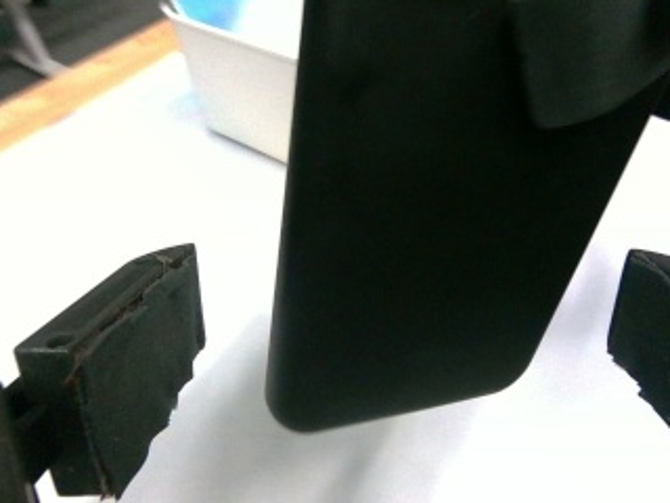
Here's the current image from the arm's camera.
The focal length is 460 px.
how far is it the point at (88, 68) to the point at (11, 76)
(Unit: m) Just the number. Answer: 1.481
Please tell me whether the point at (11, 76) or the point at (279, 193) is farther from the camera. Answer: point at (11, 76)
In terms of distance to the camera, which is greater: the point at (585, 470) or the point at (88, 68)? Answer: point at (88, 68)
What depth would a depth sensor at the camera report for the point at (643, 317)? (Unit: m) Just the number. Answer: 0.081
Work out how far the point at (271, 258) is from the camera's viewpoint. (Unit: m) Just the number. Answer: 0.289
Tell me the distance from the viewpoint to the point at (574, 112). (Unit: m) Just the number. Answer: 0.070
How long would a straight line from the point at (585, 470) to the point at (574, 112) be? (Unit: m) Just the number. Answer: 0.202
